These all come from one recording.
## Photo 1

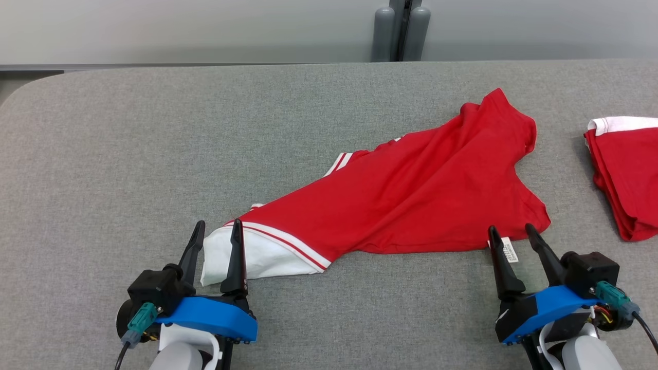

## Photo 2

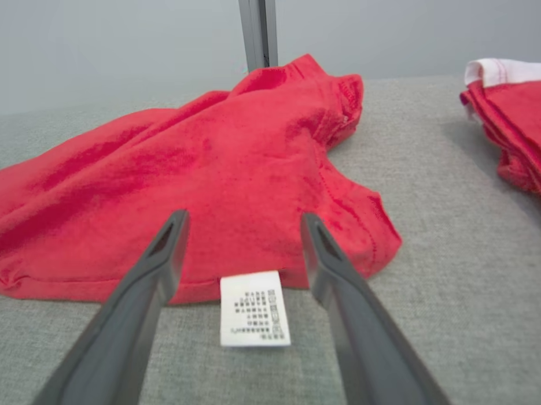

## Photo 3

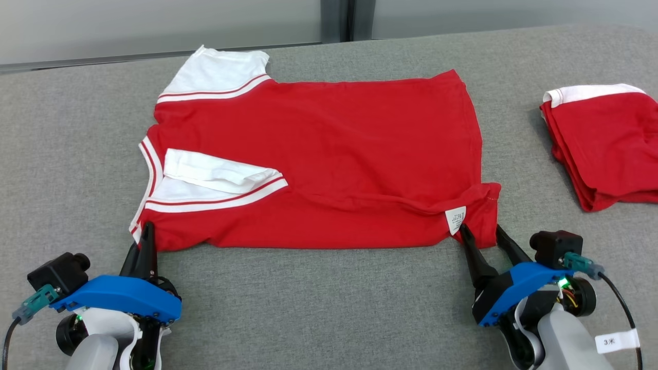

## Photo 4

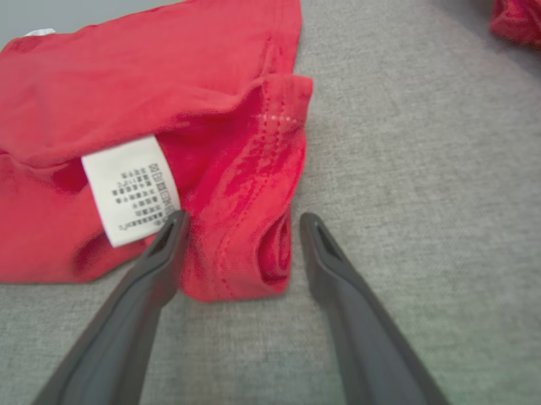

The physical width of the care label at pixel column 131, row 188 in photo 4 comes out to 0.027 meters.
